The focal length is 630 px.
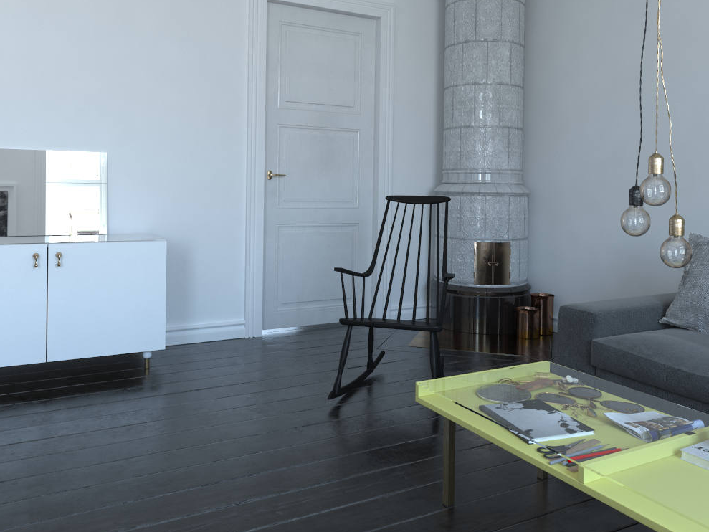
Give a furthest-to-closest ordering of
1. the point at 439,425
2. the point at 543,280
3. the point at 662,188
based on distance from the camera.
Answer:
the point at 543,280 → the point at 439,425 → the point at 662,188

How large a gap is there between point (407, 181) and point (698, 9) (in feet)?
7.51

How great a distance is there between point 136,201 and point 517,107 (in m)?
2.78

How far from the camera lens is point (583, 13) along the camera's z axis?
14.0 feet

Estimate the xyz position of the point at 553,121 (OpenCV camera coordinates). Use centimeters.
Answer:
(149, -107, 460)

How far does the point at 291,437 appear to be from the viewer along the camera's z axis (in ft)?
8.99

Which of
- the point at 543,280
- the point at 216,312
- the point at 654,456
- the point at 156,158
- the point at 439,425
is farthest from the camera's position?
the point at 654,456

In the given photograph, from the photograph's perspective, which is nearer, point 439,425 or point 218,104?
point 439,425

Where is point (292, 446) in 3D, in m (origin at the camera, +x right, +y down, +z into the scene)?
(-0.25, 0.72, 2.65)

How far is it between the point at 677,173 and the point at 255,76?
278 cm

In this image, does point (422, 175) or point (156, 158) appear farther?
point (422, 175)

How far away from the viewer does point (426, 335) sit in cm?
456

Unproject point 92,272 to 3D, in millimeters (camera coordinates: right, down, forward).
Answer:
(-1398, 29, 3402)

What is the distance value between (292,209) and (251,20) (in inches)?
53.3

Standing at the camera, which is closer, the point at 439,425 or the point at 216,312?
the point at 439,425

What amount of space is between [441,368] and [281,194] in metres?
1.80

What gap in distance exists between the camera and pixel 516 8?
14.7 ft

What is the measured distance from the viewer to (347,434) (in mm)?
2785

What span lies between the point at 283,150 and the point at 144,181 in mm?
1002

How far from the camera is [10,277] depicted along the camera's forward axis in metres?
3.22

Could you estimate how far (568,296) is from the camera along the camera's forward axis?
15.1ft

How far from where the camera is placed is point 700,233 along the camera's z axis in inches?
145

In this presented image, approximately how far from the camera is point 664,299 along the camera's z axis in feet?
10.9
